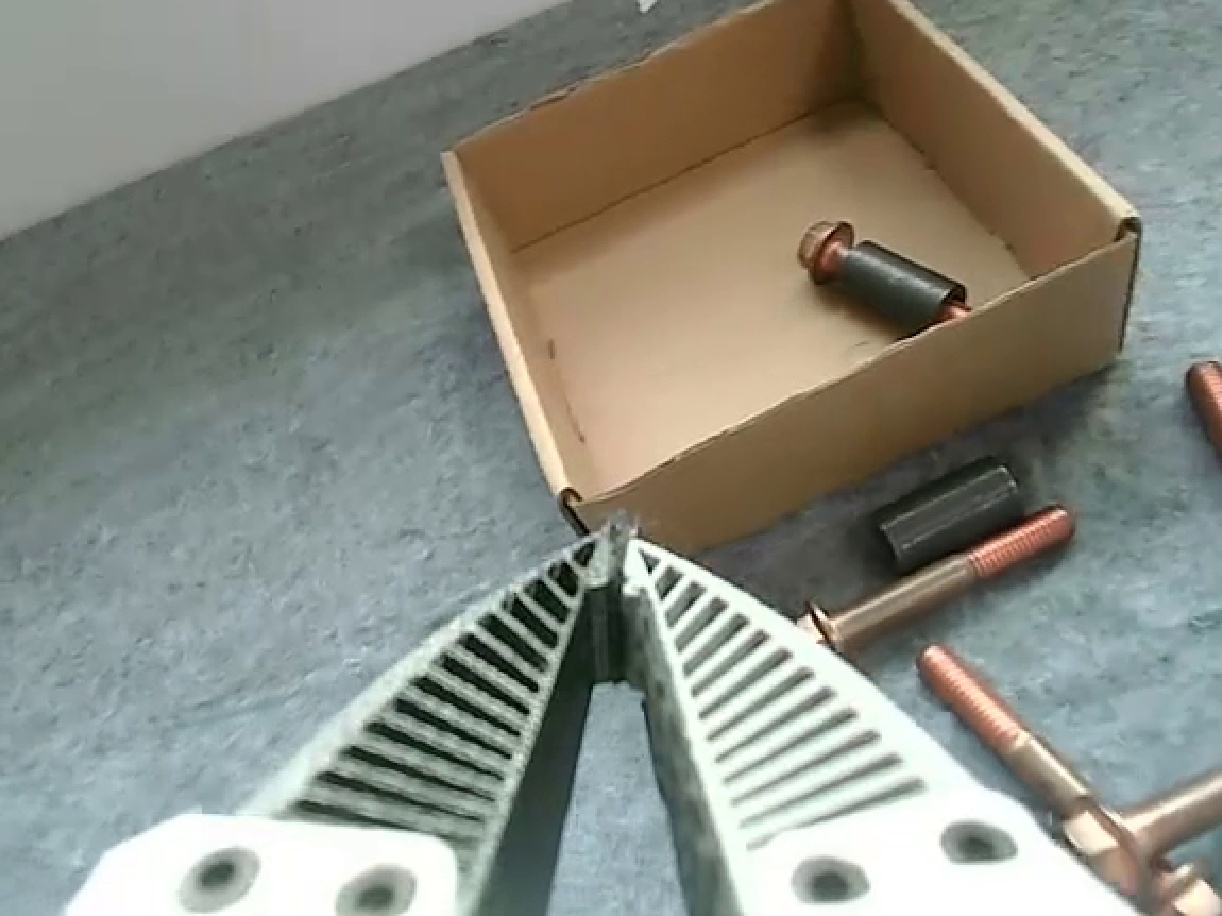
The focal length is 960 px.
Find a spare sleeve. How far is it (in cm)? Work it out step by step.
Pixel: (953, 509)
Endpoints: (887, 544), (1015, 481)
Size in the image = √((1015 − 887)² + (544 − 481)²) = 143 px
True size ≈ 3.4 cm
Distance from the camera = focal length × true size ÷ size in the image = 960 × 3.4 ÷ 143 = 22.8 cm
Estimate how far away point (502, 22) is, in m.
0.45
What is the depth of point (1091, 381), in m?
0.26
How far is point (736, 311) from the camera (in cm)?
30.9
